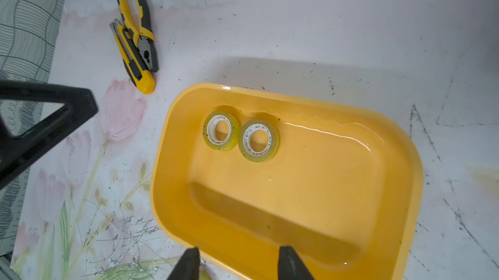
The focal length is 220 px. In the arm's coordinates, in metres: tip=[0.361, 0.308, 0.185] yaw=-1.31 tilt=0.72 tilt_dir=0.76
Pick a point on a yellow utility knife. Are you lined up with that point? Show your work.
Yellow utility knife: pixel (140, 75)
Going straight down, the gripper lands at: (293, 207)
Error right in the picture ≈ -0.229 m
Error up in the picture ≈ 0.178 m
Picture right, in the arm's axes = (cos(yaw), sin(yaw)) = (cos(-1.31), sin(-1.31)) = (0.258, -0.966)
Picture up, in the arm's axes = (-sin(yaw), cos(yaw)) = (0.966, 0.258)
Move = error right × picture right + error up × picture up = -0.229 × (0.258, -0.966) + 0.178 × (0.966, 0.258) = (0.113, 0.267) m
Goal = tip + move = (0.361, 0.308) + (0.113, 0.267) = (0.474, 0.575) m
Length of the move = √(0.113² + 0.267²) = 0.290 m
Lined up (within 0.02 m)? 0.290 ≥ 0.02, so no
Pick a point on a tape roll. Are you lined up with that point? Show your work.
Tape roll: pixel (225, 144)
Going straight down, the gripper lands at: (293, 207)
Error right in the picture ≈ -0.078 m
Error up in the picture ≈ 0.068 m
Picture right, in the arm's axes = (cos(yaw), sin(yaw)) = (cos(-1.31), sin(-1.31)) = (0.258, -0.966)
Picture up, in the arm's axes = (-sin(yaw), cos(yaw)) = (0.966, 0.258)
Move = error right × picture right + error up × picture up = -0.078 × (0.258, -0.966) + 0.068 × (0.966, 0.258) = (0.046, 0.093) m
Goal = tip + move = (0.361, 0.308) + (0.046, 0.093) = (0.407, 0.401) m
Length of the move = √(0.046² + 0.093²) = 0.104 m
Lined up (within 0.02 m)? 0.104 ≥ 0.02, so no
